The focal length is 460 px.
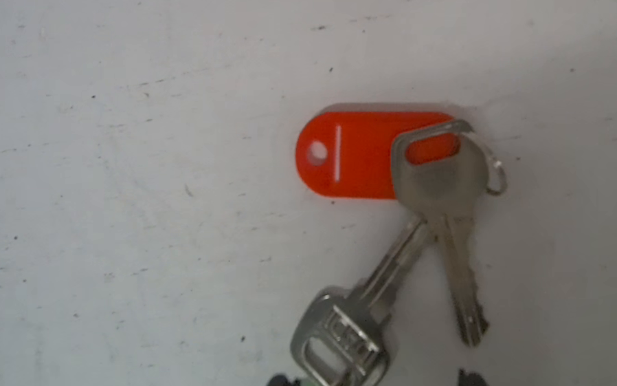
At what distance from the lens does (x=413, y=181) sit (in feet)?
0.392

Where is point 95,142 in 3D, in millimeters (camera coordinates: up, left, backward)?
(16, 64, -153)

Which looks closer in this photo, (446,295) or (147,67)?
(446,295)

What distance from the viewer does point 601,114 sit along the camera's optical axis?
0.355ft

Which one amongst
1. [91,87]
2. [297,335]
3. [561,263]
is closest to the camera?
[561,263]

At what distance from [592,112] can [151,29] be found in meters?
0.132

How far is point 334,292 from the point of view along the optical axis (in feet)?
0.422

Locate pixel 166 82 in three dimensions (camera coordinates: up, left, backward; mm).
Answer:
(32, 42, -147)

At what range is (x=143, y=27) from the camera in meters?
0.150

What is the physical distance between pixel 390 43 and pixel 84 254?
0.108 m

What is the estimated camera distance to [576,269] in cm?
11.0

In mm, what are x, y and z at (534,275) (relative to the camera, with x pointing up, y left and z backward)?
(-19, -57, -113)

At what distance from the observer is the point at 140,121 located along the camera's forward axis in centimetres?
14.9

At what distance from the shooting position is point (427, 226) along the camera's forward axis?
121 mm

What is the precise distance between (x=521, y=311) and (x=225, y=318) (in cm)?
7.9

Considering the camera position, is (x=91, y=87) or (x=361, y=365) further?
(x=91, y=87)

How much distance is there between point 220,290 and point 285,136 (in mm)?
44

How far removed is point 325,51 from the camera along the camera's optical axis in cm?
13.2

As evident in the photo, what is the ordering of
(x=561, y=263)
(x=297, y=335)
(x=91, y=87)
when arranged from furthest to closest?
(x=91, y=87), (x=297, y=335), (x=561, y=263)

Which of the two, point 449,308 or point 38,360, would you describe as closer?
point 449,308

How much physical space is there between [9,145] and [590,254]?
6.90 inches

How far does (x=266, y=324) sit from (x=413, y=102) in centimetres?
7.0

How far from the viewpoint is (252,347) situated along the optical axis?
13.5 centimetres
